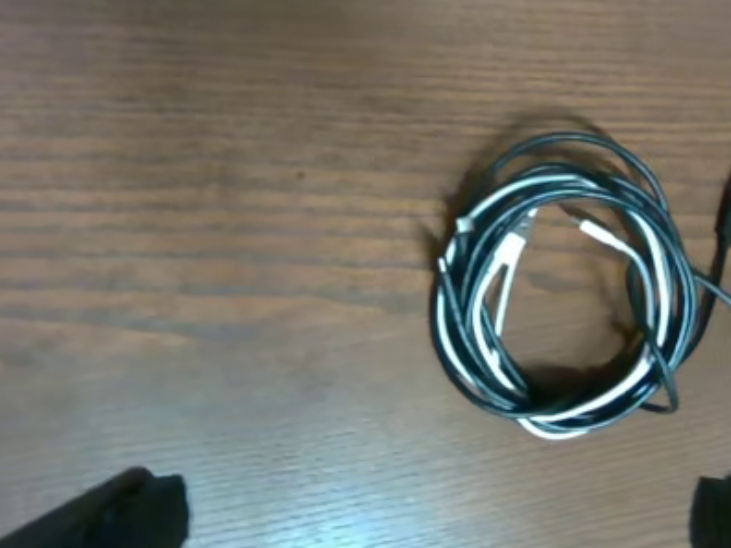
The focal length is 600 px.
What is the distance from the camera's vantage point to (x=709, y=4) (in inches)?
13.51

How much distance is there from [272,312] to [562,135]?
17.4 cm

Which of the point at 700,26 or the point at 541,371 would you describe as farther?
the point at 700,26

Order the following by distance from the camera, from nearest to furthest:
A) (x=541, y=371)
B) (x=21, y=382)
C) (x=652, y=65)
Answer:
(x=21, y=382) → (x=541, y=371) → (x=652, y=65)

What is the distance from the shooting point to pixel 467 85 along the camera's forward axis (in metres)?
0.309

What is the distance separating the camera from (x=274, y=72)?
290mm

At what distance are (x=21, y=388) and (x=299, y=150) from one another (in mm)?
155

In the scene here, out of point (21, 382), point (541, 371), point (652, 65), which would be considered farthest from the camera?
point (652, 65)

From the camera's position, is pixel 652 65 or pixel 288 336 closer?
pixel 288 336

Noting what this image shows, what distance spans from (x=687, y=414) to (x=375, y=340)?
19.2 centimetres

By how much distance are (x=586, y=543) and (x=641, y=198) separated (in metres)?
0.188

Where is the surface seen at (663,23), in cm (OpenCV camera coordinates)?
(17.5, -14.8, 33.6)

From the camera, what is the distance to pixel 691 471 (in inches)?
12.82

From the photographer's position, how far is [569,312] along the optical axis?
315 mm

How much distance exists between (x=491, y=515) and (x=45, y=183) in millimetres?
258

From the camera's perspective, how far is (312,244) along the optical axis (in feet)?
0.950

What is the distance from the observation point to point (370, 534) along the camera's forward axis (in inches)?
11.34

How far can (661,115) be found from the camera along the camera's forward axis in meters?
0.333

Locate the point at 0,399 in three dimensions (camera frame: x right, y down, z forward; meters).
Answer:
(-0.147, 0.052, 0.262)

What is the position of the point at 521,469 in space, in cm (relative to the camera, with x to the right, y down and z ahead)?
(8.2, 10.3, 30.5)

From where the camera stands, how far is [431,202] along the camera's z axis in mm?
302

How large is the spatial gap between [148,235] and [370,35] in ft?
0.463

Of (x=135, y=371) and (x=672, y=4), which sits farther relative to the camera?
(x=672, y=4)
